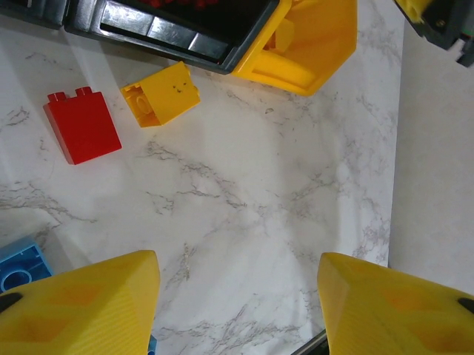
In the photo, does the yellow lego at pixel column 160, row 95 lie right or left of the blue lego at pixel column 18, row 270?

Right.

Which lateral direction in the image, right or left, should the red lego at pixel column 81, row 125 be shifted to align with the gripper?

Right.

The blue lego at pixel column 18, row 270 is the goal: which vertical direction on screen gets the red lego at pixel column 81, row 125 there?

Down.

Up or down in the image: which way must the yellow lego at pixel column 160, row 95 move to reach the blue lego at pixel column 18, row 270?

Down.

